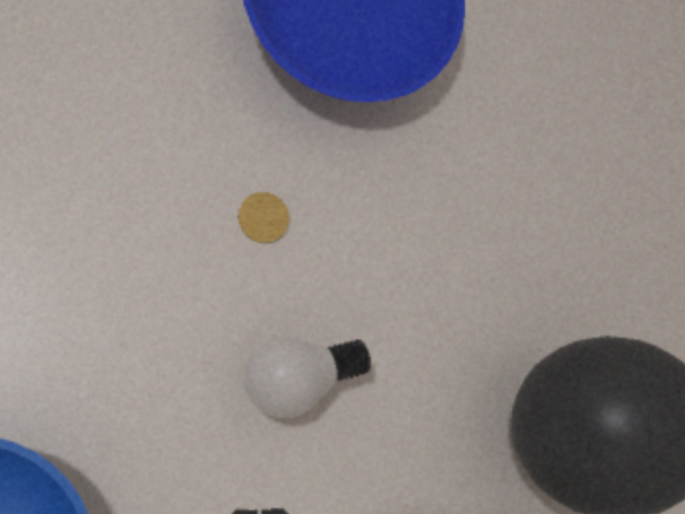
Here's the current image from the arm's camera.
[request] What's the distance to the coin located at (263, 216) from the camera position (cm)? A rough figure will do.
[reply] 27 cm
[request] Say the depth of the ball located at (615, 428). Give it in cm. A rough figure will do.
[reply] 23 cm
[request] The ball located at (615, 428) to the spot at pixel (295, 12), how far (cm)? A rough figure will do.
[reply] 20 cm
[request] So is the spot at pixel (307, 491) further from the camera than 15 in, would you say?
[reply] no
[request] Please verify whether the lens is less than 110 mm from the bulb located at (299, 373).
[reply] no
